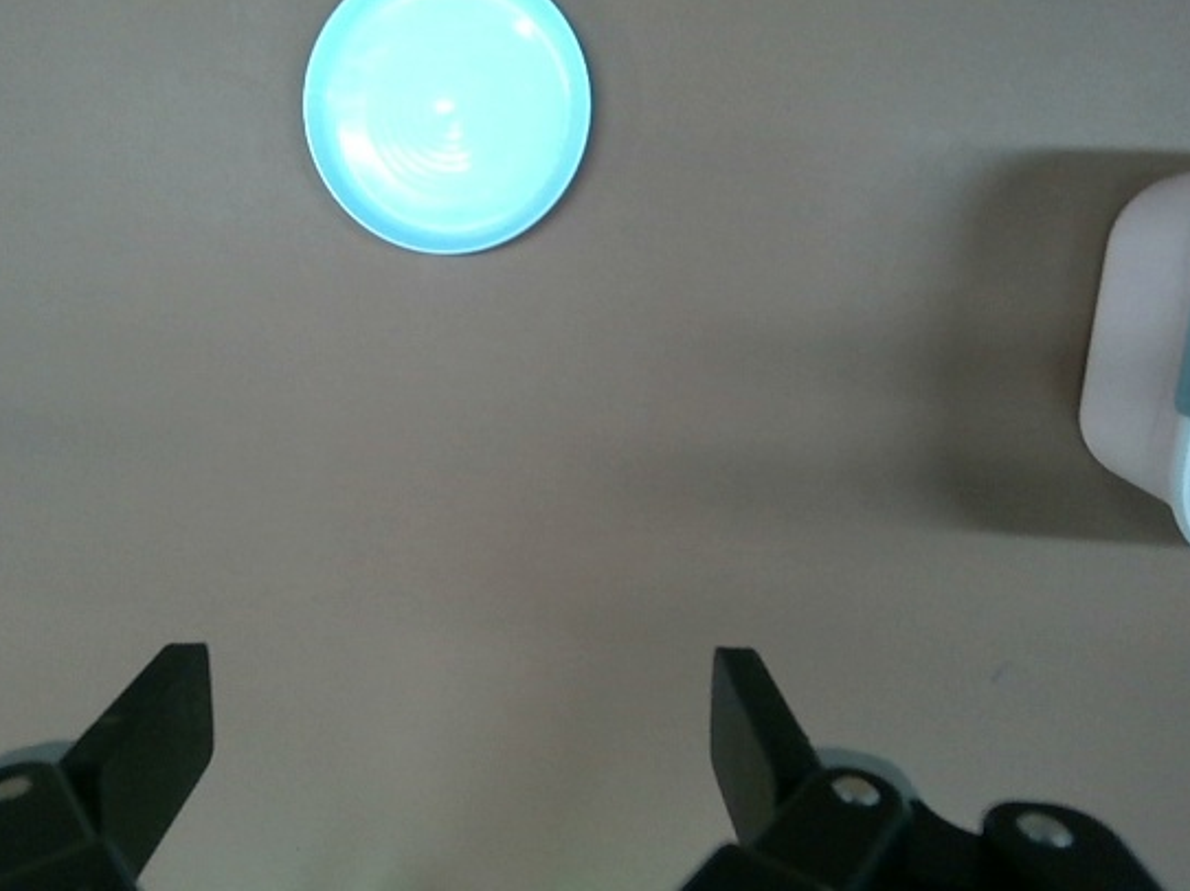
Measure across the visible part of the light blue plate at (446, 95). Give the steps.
Actual span ≈ 18.4 cm
Edges: (304, 104), (589, 104)
Span in pixels = 589 - 304 = 285 px
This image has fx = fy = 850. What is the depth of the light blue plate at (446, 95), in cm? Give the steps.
Distance from the camera = focal length · actual span / span in pixels = 850 · 18.4 / 285 = 54.9 cm
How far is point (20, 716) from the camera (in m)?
0.657
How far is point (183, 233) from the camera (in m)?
0.586
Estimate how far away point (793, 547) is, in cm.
59.2
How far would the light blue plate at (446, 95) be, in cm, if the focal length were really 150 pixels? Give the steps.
Distance from the camera = focal length · actual span / span in pixels = 150 · 18.4 / 285 = 9.7 cm
